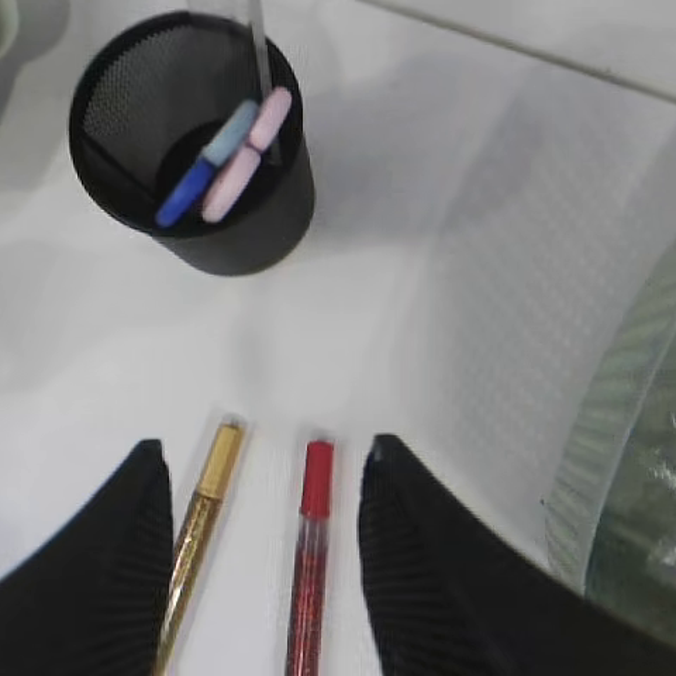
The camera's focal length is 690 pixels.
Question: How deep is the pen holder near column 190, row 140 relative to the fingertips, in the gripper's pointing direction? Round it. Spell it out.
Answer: Nine inches

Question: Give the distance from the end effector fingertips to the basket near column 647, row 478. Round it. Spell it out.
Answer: Nine inches

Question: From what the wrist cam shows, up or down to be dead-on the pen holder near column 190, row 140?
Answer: Up

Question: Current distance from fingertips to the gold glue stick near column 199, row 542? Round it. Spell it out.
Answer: Eight inches

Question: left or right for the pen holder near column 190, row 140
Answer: Left

